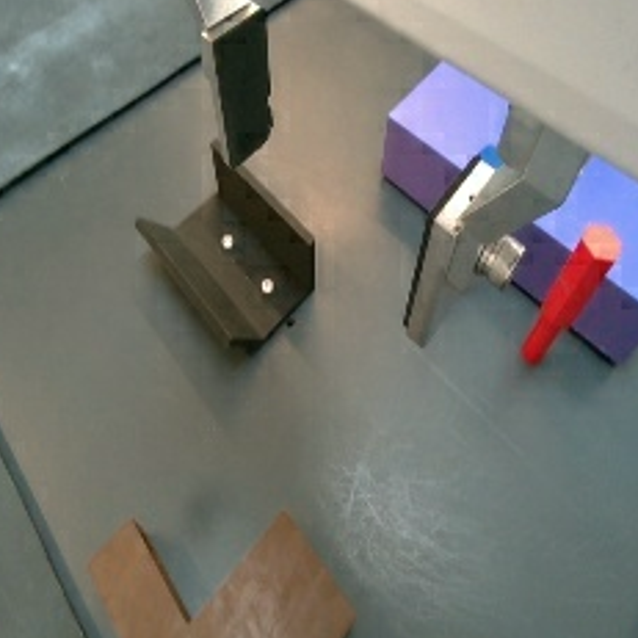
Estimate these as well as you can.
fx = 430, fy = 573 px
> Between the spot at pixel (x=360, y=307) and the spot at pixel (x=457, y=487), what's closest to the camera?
spot at pixel (x=457, y=487)
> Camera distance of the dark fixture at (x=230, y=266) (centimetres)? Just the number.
36.0
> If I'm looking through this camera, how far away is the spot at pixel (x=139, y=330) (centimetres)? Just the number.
34.0
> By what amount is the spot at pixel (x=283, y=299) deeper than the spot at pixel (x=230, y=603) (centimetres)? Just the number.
11.2
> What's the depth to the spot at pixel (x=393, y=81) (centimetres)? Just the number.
48.1
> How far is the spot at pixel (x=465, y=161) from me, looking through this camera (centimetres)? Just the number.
35.2
